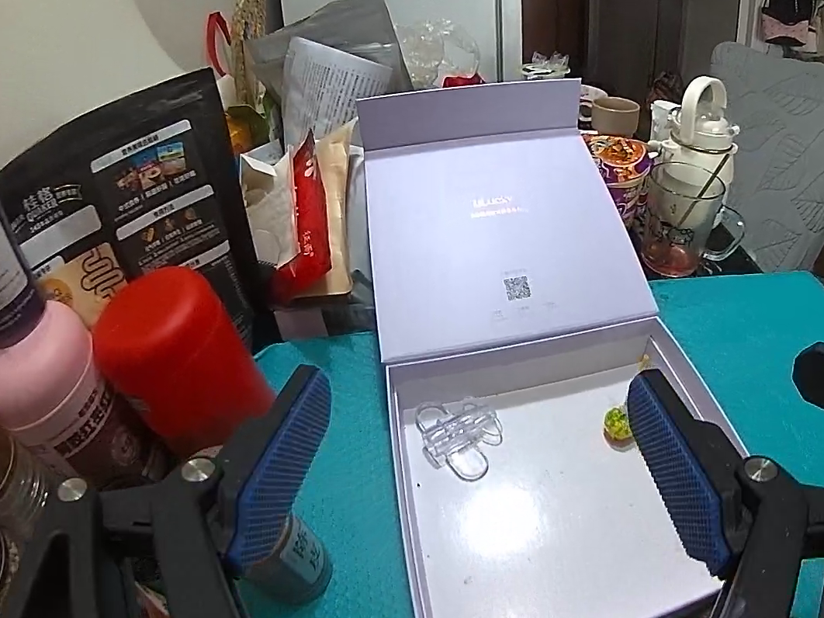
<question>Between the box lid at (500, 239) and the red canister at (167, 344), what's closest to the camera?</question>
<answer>the red canister</answer>
